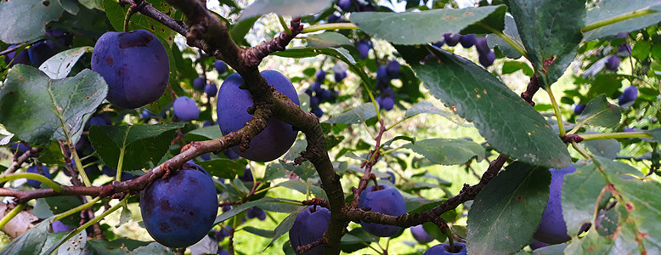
- I'm curious how wide the plum @ (240, 116) is. Roughly is fine.
- about 39mm
- how big is the green leaf @ (489, 107) lengthwise
Roughly is fine.
- about 77mm
- Given the green leaf @ (489, 107) and the plum @ (240, 116), return the one farther from the camera.
- the plum
